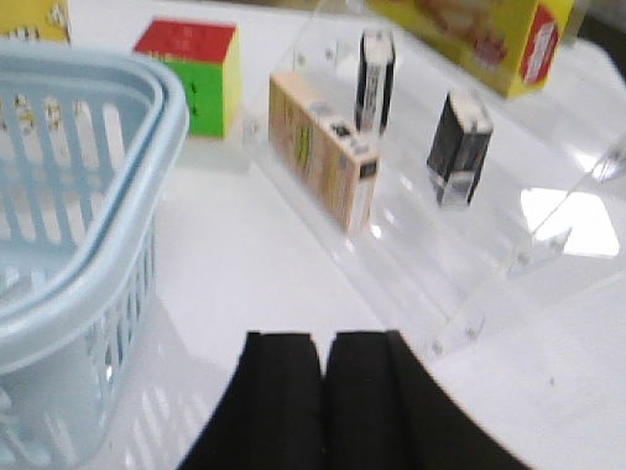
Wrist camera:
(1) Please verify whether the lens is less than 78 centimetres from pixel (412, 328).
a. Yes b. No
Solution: a. Yes
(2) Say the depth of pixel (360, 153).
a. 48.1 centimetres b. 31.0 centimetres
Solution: a. 48.1 centimetres
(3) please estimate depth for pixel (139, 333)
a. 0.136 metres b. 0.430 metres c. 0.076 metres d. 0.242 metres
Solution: b. 0.430 metres
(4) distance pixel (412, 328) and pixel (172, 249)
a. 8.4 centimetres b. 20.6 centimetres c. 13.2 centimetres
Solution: b. 20.6 centimetres
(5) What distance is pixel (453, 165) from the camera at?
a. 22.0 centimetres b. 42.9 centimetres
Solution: b. 42.9 centimetres
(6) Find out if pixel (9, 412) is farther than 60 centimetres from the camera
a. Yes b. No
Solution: b. No
